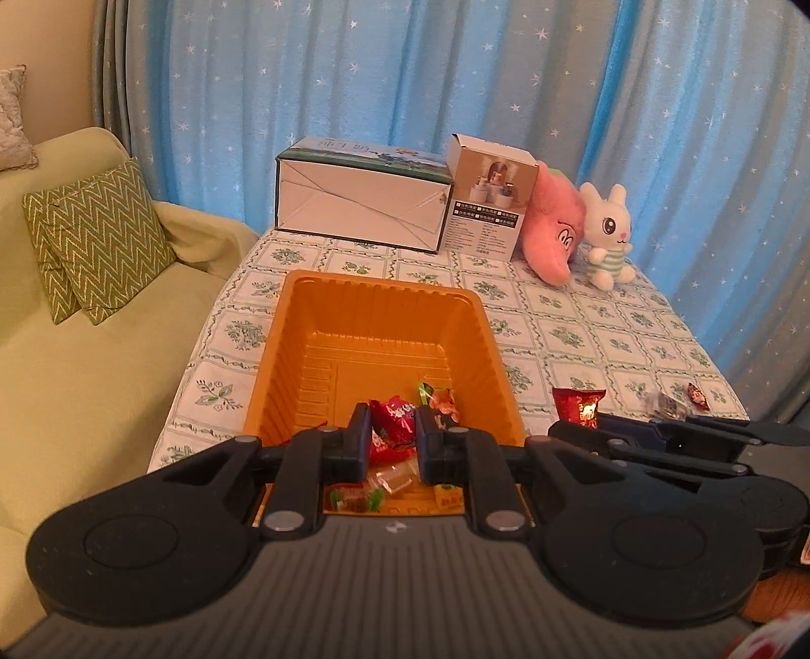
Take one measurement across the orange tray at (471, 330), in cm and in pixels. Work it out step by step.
Actual size: about 21.6 cm
Edge pixels: (261, 358), (501, 358)
Size in the image = 501 - 261 = 240 px
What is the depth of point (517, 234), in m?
0.612
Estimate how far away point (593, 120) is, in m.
0.643
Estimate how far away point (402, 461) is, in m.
0.305
